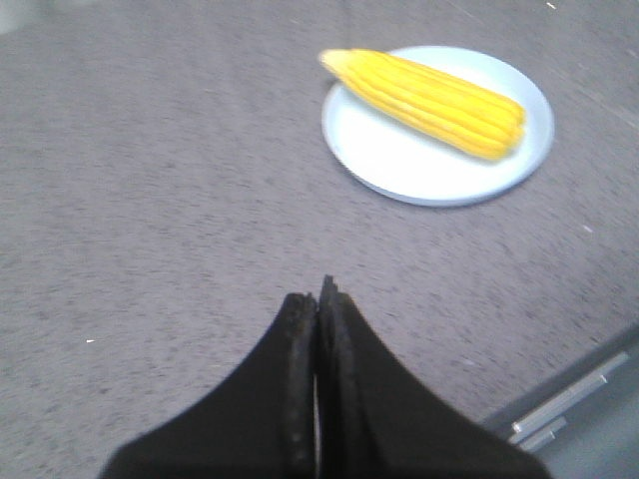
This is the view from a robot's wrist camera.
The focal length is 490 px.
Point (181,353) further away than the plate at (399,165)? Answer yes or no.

no

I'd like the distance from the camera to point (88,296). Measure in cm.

around 35.7 centimeters

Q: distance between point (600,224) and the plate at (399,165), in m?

around 0.150 meters

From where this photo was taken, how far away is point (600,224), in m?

around 0.352 meters

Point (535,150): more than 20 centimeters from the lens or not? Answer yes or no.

yes

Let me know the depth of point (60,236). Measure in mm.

around 394 millimeters

